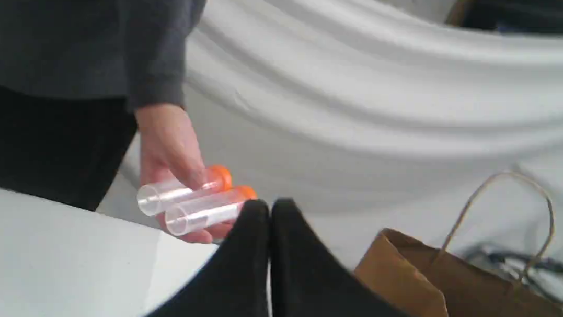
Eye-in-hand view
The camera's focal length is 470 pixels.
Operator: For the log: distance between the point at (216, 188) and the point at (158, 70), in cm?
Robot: 13.6
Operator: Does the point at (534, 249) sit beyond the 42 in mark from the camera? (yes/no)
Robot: Yes
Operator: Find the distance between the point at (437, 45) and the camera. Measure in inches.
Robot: 46.3
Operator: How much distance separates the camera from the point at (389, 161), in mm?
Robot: 1341
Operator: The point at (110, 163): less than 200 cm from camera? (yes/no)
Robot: Yes
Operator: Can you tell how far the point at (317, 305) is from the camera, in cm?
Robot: 7.1
